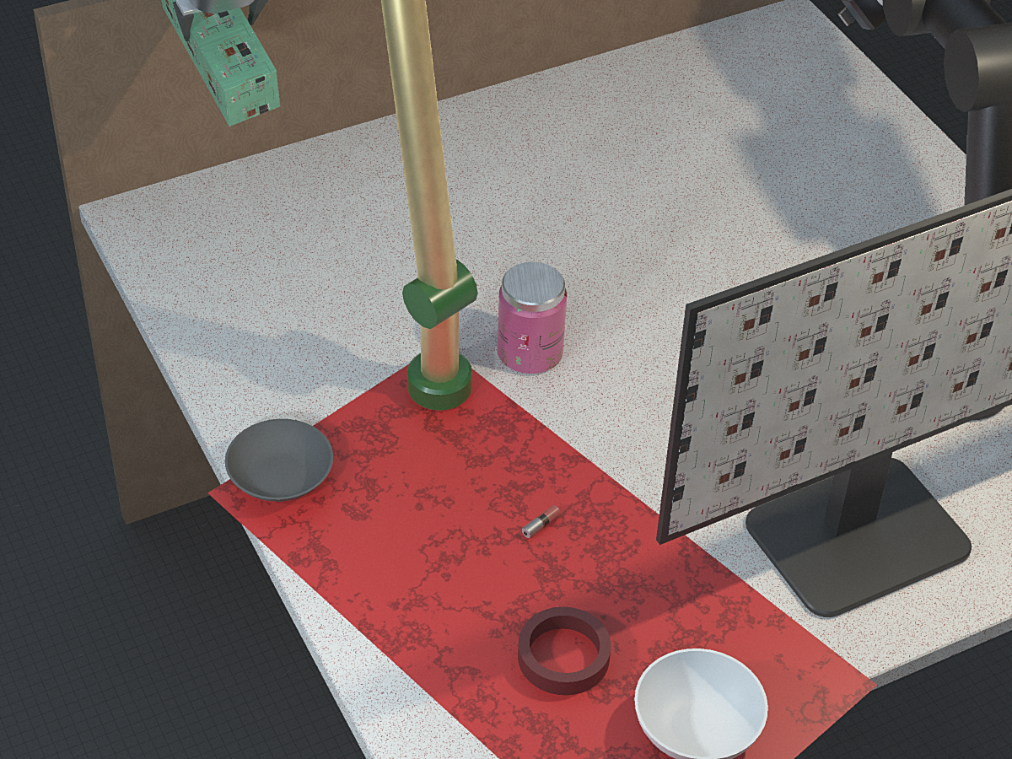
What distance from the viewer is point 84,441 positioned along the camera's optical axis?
127.50 inches

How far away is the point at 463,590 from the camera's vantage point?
7.292ft

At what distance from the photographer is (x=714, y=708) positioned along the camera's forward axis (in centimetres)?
211.7

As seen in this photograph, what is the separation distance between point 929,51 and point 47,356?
1.863 m

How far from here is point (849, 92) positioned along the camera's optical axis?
2.863 metres

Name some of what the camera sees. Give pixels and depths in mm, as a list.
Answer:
- battery (540, 521): 2277 mm
- bowl (278, 460): 2344 mm

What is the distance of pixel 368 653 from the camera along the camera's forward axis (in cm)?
216.1

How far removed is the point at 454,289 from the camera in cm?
229.5

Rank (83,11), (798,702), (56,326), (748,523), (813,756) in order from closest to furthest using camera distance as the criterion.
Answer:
(798,702) < (748,523) < (83,11) < (813,756) < (56,326)

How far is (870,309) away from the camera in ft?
6.513

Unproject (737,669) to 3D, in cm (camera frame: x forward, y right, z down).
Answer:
(211.1, 24.5, 30.6)

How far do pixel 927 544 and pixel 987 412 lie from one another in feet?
0.546

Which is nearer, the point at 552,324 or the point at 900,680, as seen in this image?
the point at 552,324

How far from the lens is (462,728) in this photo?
2.097 m

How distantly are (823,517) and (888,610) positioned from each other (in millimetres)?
139

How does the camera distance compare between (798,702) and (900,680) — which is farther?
(900,680)

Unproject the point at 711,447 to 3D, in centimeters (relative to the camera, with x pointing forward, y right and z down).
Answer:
(201.4, 20.7, 6.8)

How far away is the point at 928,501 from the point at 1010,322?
0.282m
